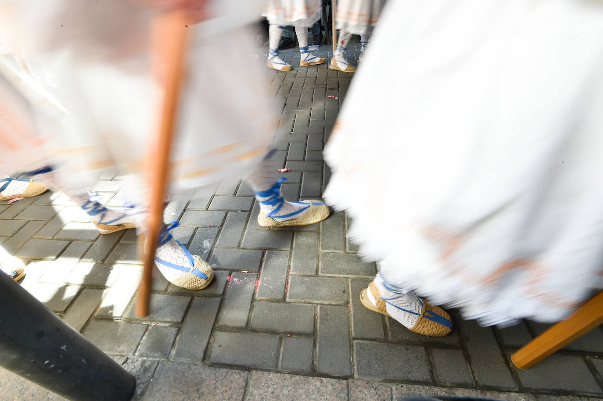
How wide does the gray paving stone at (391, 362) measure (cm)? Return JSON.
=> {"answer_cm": 9.1}
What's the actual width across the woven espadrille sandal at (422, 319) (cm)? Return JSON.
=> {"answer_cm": 8.0}
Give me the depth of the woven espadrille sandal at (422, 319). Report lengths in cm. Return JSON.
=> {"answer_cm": 90.2}
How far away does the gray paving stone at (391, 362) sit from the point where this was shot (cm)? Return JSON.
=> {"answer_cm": 87.2}
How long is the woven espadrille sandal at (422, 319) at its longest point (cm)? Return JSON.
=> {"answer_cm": 26.0}
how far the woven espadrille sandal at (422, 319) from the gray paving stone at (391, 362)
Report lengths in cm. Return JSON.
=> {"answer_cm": 13.6}
